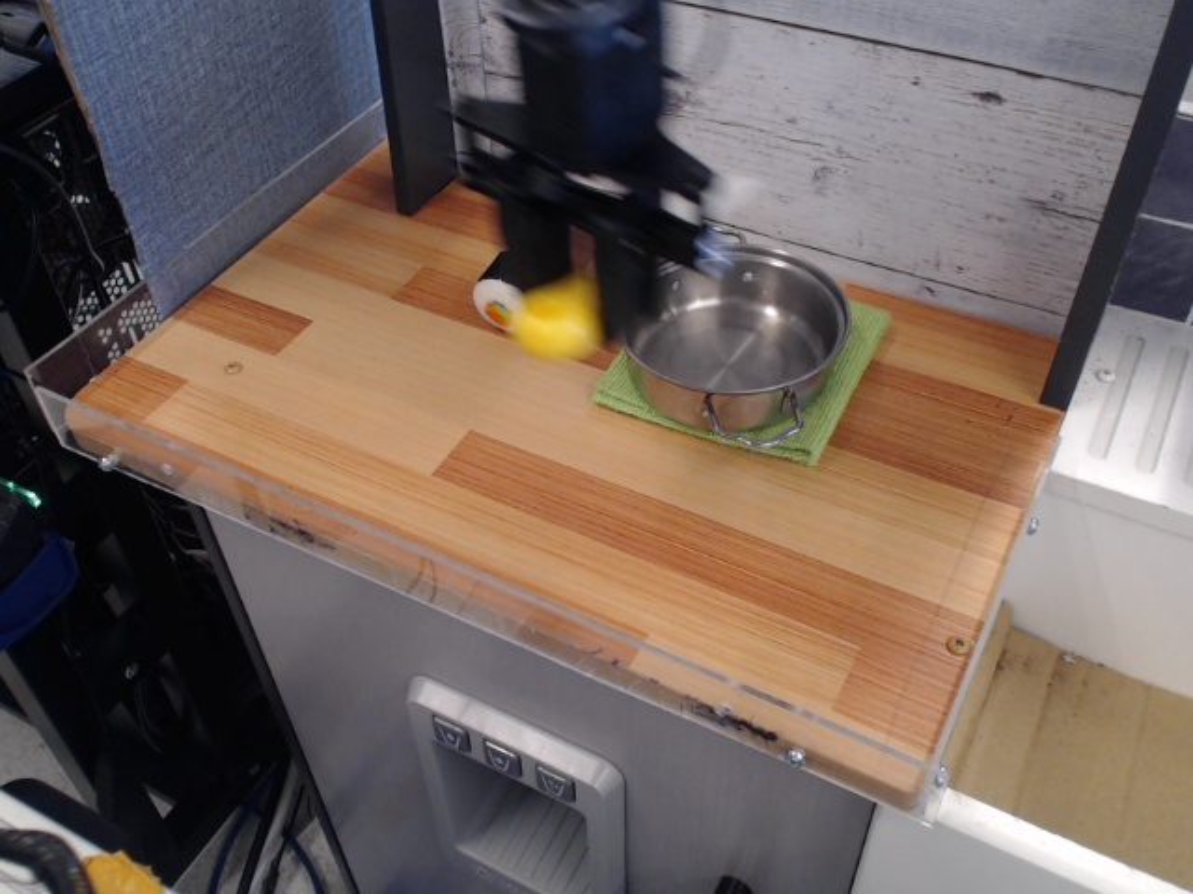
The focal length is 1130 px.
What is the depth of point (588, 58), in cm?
32.6
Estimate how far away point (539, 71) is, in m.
0.339
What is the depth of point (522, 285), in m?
0.398
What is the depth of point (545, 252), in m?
0.397
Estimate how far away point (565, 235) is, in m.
0.403
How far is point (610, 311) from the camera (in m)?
0.377
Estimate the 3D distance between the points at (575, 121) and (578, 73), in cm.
1.6
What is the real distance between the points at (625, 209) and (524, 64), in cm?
5.3
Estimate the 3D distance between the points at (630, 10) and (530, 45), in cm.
3.2
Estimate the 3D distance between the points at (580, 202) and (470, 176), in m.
0.049
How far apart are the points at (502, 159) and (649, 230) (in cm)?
6.0
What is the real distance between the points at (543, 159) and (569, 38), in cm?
4.5
